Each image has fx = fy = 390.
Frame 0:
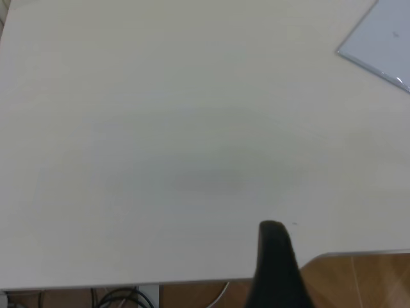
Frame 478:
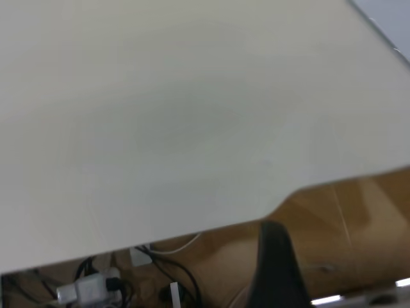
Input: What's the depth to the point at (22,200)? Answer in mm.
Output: 443
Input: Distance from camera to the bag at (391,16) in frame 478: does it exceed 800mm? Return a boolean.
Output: False
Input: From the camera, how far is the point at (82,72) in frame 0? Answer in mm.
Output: 567
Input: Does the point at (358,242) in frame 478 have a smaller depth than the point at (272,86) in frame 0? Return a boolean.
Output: False
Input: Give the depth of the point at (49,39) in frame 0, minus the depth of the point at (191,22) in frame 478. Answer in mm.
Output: 95
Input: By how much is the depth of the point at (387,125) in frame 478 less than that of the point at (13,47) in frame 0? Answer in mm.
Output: 122
